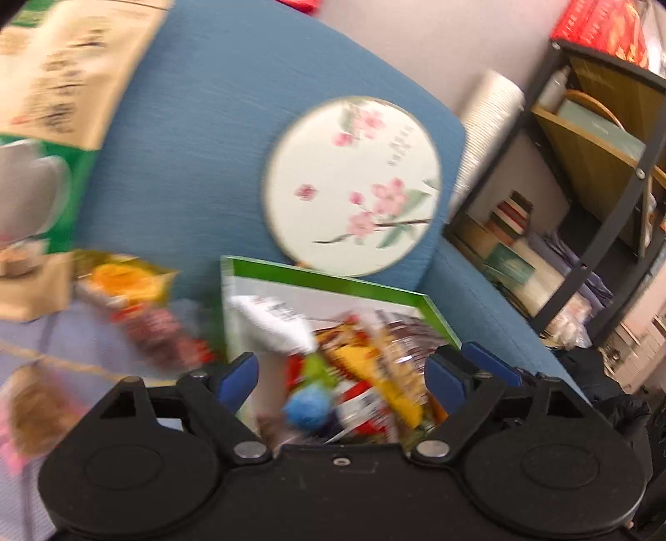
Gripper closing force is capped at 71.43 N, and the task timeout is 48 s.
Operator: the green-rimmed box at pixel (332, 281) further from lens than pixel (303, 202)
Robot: Yes.
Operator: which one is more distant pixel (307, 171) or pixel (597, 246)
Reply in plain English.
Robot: Pixel (597, 246), I'd say.
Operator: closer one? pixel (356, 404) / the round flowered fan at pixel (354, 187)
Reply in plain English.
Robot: Pixel (356, 404) is nearer.
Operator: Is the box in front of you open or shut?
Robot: The box is open, and I can see the packets inside it.
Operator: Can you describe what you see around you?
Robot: I see a box holding colourful snack packets, with more packages lying to the left of it. Behind it is a blue padded backrest with a round disc decorated with pink blossoms leaning on it. A dark-framed shelf holding various items stands on the right, and parts of my gripper are at the bottom of the view.
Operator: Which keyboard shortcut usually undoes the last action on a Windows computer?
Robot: Ctrl+Z
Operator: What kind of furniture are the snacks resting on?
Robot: A blue sofa or padded seat
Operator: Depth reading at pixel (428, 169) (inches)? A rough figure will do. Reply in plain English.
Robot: It's 13 inches away.
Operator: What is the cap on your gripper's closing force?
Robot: 71.43 N
